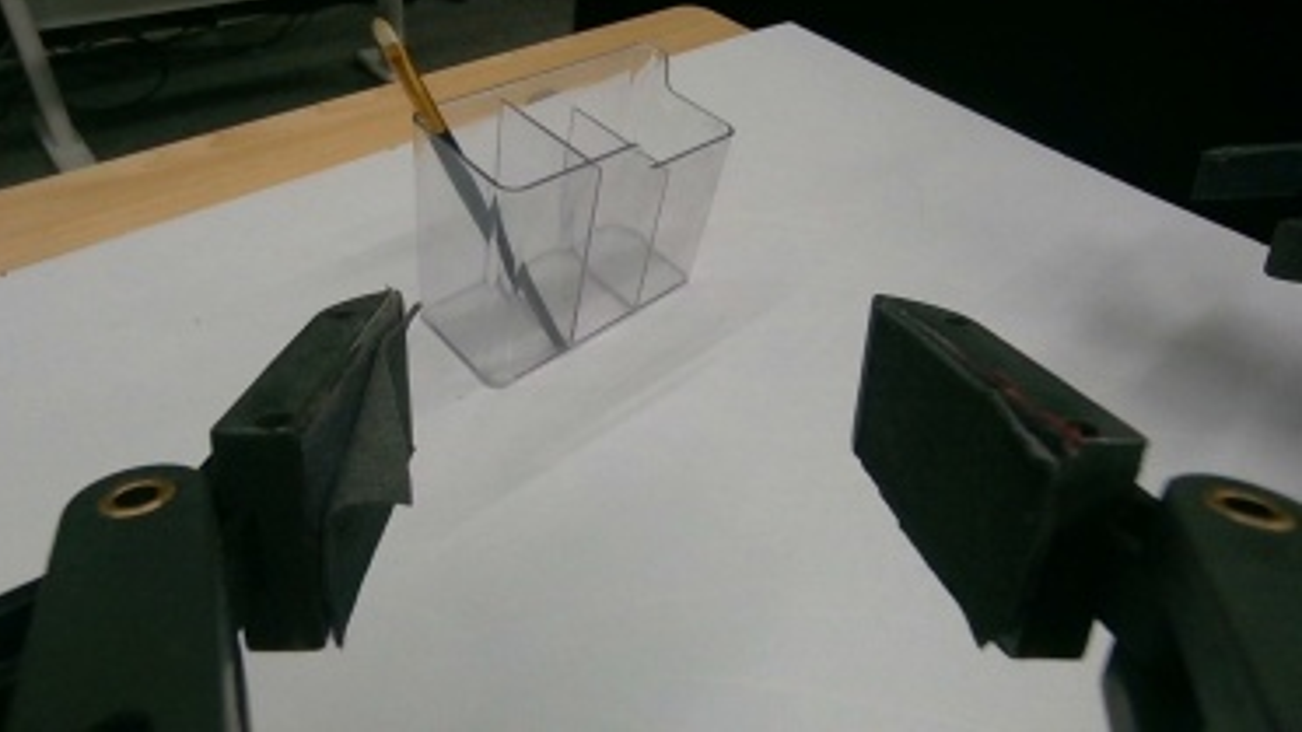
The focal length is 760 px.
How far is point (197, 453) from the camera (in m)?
0.281
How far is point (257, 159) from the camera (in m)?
0.456
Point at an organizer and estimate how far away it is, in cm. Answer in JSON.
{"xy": [568, 169], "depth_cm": 26.3}
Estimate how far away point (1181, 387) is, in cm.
37.0
